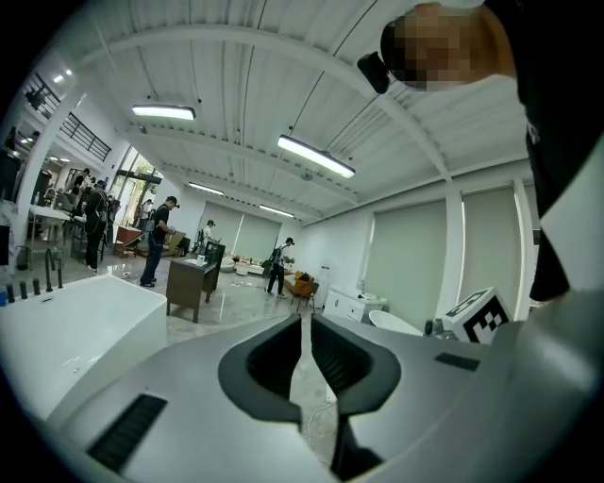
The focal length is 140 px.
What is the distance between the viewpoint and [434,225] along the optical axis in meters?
1.848

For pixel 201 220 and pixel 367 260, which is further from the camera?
pixel 201 220

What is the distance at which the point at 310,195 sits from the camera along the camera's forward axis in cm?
382.7

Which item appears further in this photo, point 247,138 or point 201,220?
point 201,220

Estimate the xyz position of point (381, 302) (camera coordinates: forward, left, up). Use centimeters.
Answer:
(208.1, -124.1, -97.1)

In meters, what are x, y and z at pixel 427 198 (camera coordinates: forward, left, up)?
(1.905, -2.040, 0.744)

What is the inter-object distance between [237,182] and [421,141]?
14.256 ft

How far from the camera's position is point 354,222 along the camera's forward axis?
3489 millimetres

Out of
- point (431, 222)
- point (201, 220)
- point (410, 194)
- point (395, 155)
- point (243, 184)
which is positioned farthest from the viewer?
point (201, 220)

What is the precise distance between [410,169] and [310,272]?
389.0 centimetres

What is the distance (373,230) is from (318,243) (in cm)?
207.9

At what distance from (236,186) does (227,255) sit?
237.9 centimetres

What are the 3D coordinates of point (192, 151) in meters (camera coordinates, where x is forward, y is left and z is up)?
(2.477, 2.616, 2.135)

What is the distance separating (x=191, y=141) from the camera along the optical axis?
1.882 meters

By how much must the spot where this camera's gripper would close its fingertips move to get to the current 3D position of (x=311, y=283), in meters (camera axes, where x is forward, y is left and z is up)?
(3.421, -0.150, -0.971)

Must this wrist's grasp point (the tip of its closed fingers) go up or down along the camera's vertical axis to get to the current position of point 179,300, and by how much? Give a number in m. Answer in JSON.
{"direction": "down", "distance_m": 0.665}

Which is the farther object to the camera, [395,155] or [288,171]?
[288,171]

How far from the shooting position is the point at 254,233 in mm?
4940

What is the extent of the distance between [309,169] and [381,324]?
9.440 feet

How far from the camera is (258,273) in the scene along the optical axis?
5649 mm

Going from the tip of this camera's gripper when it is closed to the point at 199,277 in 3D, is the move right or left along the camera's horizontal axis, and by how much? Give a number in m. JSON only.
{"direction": "left", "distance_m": 1.313}

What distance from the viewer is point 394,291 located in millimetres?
2195

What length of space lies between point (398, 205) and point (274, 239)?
4.083m

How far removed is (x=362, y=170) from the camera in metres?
2.284

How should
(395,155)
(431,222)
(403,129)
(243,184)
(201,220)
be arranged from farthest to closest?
(201,220), (243,184), (431,222), (395,155), (403,129)

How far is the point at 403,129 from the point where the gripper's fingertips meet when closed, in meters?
2.194

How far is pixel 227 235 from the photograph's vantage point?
4670 millimetres
